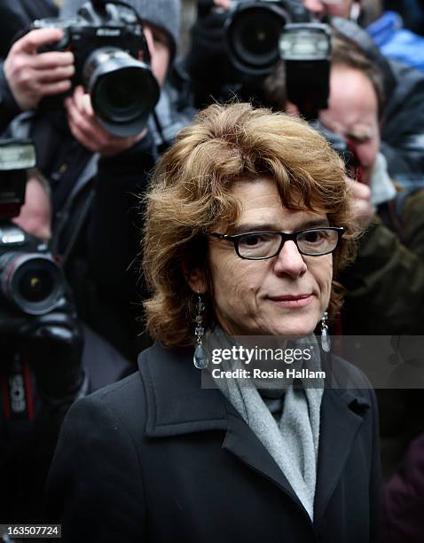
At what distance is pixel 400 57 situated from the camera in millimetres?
3455

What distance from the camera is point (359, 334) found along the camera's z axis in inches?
89.5

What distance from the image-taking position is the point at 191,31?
2.93 m

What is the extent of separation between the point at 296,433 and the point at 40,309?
0.77m

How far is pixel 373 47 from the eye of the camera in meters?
2.83

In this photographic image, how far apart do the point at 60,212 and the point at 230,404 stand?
1.11 m

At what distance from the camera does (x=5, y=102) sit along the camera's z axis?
7.47ft

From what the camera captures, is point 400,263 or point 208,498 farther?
point 400,263

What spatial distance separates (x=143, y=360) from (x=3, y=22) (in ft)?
5.03

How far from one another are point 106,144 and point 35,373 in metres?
0.62

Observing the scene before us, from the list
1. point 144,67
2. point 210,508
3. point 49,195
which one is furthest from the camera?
point 49,195

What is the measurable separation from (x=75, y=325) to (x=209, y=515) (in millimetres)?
814

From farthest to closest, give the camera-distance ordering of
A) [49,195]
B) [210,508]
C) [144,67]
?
[49,195] > [144,67] > [210,508]

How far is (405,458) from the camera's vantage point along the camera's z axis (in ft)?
5.54

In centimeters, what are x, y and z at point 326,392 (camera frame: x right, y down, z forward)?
(23, 24, 176)

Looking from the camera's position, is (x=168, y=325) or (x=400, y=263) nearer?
(x=168, y=325)

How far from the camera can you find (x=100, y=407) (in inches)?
61.9

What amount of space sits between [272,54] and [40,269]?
37.0 inches

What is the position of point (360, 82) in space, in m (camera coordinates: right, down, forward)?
(0.44, -0.56, 2.62)

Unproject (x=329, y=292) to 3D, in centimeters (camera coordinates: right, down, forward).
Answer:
(22, 4, 165)

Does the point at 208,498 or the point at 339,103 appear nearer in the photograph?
the point at 208,498

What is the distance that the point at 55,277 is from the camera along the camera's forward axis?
7.00ft

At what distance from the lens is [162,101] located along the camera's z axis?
2.68m
